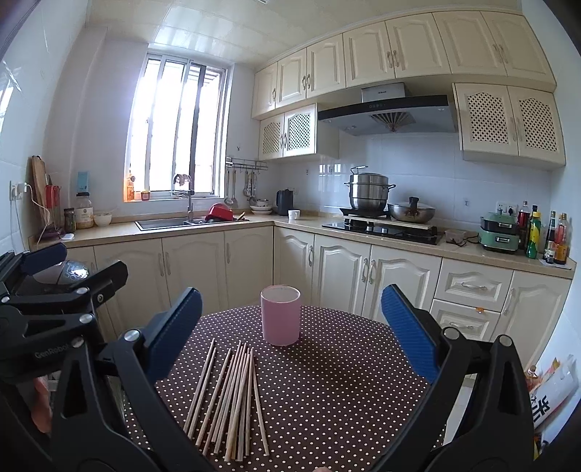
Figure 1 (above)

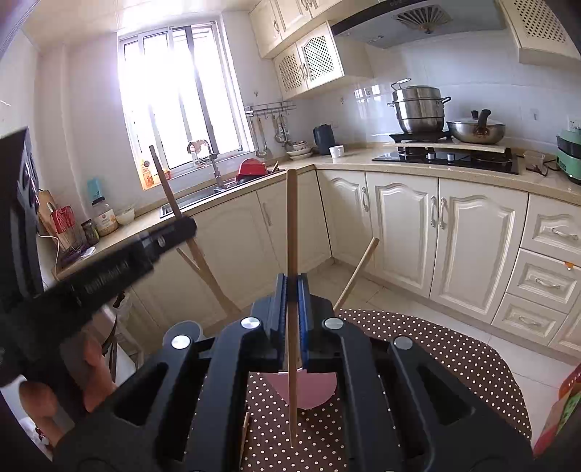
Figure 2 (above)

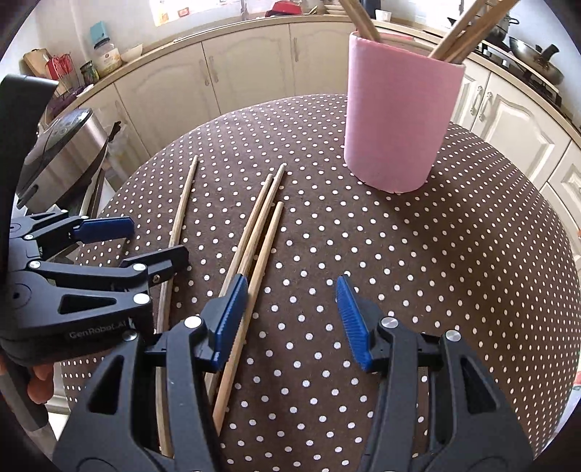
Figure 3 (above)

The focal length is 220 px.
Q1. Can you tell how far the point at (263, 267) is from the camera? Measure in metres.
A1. 0.13

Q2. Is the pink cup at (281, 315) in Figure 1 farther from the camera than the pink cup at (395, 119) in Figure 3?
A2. Yes

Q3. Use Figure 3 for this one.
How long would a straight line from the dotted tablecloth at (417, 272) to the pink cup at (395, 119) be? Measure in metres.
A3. 0.09

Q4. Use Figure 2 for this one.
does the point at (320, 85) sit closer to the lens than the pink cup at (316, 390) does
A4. No

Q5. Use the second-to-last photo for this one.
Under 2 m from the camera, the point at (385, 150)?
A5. Yes

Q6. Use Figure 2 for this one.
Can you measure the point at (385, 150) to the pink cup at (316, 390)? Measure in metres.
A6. 1.48

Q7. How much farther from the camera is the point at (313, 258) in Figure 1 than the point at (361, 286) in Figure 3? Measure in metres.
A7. 1.37

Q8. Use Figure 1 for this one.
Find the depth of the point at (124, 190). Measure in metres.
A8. 1.36

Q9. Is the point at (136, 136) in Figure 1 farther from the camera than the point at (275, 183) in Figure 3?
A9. Yes

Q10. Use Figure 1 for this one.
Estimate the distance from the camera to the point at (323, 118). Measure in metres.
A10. 1.41

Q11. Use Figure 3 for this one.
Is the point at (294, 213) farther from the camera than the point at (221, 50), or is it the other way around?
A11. point at (221, 50)

